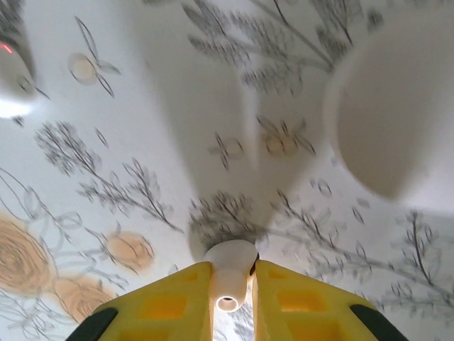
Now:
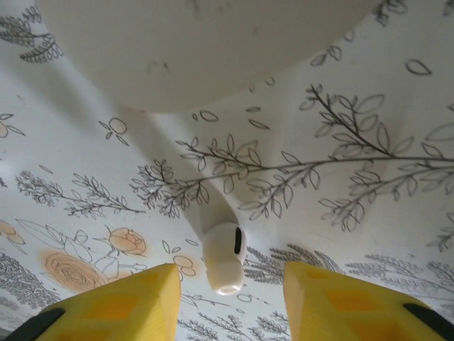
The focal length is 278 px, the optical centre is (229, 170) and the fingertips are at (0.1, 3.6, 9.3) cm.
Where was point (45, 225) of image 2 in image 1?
[28, 187]
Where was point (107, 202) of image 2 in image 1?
[146, 203]
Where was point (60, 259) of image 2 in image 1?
[6, 231]
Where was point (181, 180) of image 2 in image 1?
[251, 222]
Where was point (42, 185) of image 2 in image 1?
[77, 148]
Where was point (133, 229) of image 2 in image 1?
[151, 241]
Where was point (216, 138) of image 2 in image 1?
[315, 206]
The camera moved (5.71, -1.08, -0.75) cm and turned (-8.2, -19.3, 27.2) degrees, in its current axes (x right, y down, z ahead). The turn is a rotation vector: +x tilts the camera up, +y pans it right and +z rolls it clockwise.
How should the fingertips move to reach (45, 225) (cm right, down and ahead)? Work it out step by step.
Same point in image 1: (28, 187)
Lens distortion: small
Corrected for the turn = (28, 187) rotated by (8.2, 19.3, -27.2) degrees = (161, 204)
Disparity in x = 161 - 45 = 116 px
Pixels from centre = 161 - 229 = -68 px
Depth = (focal length * move right - pixels from centre * move ahead) / disparity = (278 * 5.71 - (-68) * (-0.75)) / 116 = (1587.38 - 51) / 116 = 1536.38 / 116 = 13.2 cm
Right of the camera = (x - centre x) * depth / focal length = (45 - 229) * 13.2 / 278 = -8.7 cm
Down from the camera = (y - centre y) * depth / focal length = (225 - 170) * 13.2 / 278 = 2.6 cm
From the fingertips = (right, down, depth) - fingertips = (-8.7, 2.6, 13.2) - (0.1, 3.6, 9.3) = (-8.8, -1.0, 3.9) cm
Between the fingers? no
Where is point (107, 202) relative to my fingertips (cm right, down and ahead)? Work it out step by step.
Same point in image 1: (146, 203)
Lens distortion: small
Corrected for the turn = (146, 203) rotated by (8.2, 19.3, -27.2) degrees = (253, 175)
Disparity in x = 253 - 107 = 146 px
Pixels from centre = 253 - 229 = 24 px
Depth = (focal length * move right - pixels from centre * move ahead) / disparity = (278 * 5.71 - 24 * (-0.75)) / 146 = (1587.38 - (-18)) / 146 = 1605.38 / 146 = 11.0 cm
Right of the camera = (x - centre x) * depth / focal length = (107 - 229) * 11.0 / 278 = -4.8 cm
Down from the camera = (y - centre y) * depth / focal length = (202 - 170) * 11.0 / 278 = 1.3 cm
From the fingertips = (right, down, depth) - fingertips = (-4.8, 1.3, 11.0) - (0.1, 3.6, 9.3) = (-4.9, -2.3, 1.7) cm
Between the fingers? no
